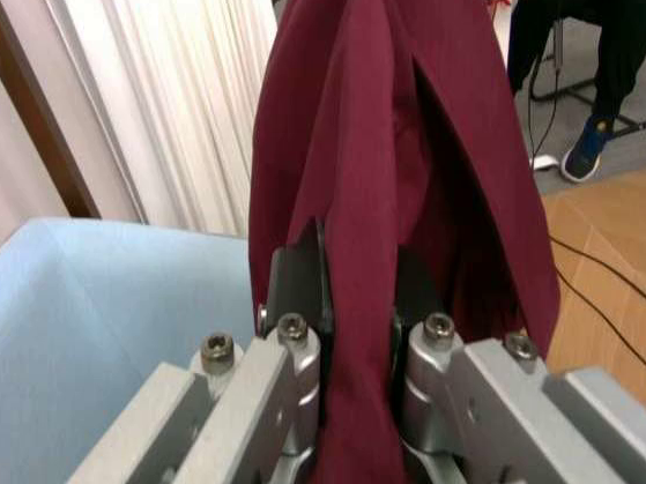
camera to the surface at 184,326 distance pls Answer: Depth: 645 mm.
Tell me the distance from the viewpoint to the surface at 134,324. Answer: It's about 635 mm away.
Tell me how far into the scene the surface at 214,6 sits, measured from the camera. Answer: Roughly 957 mm from the viewpoint.
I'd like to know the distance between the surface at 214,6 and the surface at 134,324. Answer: I get 651 mm.
